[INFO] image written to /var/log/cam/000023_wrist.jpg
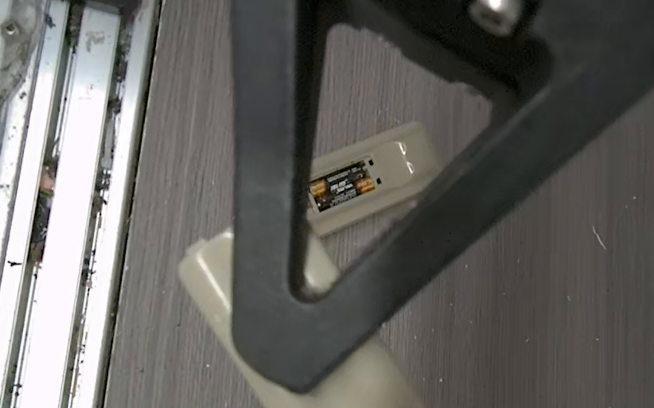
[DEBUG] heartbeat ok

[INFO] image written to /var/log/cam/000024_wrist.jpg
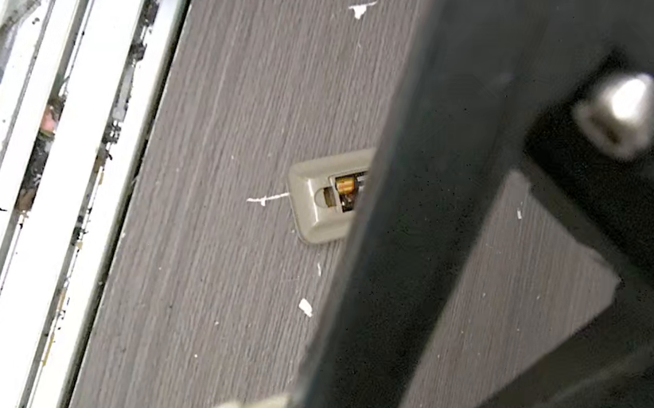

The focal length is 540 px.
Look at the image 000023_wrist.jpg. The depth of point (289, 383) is 9 cm.
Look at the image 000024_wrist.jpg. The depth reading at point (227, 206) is 34 cm.
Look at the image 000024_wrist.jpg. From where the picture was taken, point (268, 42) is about 36 cm away.
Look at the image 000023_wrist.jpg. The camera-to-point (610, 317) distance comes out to 44 cm.
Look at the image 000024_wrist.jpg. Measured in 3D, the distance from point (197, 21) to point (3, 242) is 16 cm.
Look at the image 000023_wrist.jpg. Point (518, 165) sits 7 cm from the camera.
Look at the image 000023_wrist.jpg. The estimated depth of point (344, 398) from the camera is 9 cm.
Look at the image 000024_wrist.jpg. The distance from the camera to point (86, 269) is 32 cm.
